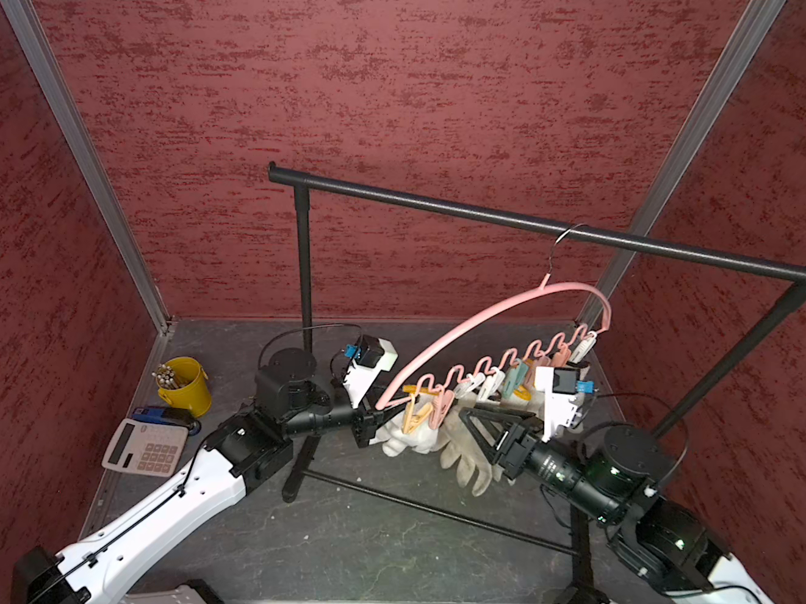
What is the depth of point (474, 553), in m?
0.848
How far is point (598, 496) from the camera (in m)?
0.469
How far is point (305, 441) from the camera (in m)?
0.982
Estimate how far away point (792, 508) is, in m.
0.681
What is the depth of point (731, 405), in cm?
79.1
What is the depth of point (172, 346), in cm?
118.9
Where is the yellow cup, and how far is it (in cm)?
(184, 384), 94.8 cm
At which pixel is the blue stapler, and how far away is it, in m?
(179, 418), 0.975 m
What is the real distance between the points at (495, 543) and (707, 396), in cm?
45.7
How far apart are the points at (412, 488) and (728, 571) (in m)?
0.551
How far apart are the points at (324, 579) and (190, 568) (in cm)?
25.4
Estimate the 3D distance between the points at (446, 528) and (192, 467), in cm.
57.0
